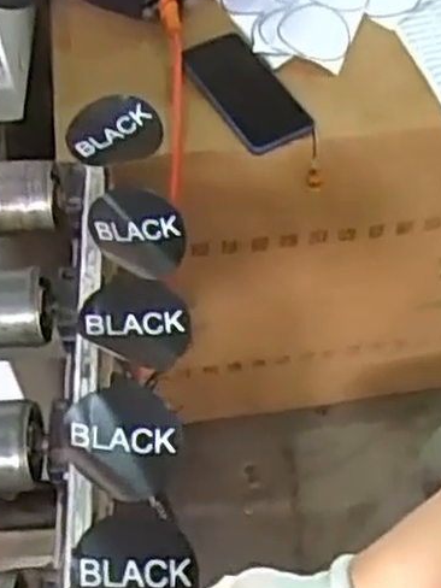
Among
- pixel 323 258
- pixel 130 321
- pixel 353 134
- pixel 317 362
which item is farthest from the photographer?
pixel 317 362

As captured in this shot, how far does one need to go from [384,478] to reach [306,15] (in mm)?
674

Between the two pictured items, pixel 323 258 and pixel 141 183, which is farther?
pixel 323 258

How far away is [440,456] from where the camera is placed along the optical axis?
1347 mm

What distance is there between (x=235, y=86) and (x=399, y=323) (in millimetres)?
457

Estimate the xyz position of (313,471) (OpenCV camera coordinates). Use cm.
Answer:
(13.5, 25.7, 130.5)

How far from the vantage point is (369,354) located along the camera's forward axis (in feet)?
4.222

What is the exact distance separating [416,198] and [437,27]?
194mm

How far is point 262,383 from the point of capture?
1304 mm

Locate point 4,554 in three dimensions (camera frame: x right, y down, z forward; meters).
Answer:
(-0.276, 0.333, 1.158)

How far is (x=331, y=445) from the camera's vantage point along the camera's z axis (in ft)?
4.389

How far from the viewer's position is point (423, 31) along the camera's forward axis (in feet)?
3.289

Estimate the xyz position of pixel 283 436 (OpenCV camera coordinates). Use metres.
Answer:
(0.096, 0.216, 1.369)

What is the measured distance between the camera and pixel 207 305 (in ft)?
3.697

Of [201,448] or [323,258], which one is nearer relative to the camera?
[323,258]

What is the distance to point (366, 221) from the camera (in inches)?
39.81

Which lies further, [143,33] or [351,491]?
[351,491]

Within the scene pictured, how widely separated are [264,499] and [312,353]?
0.224 m

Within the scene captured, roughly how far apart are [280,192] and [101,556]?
1.697ft

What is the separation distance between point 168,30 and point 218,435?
61.0cm

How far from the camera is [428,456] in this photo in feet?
4.413

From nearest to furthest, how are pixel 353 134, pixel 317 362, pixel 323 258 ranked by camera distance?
pixel 353 134
pixel 323 258
pixel 317 362

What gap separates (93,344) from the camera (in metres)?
0.608
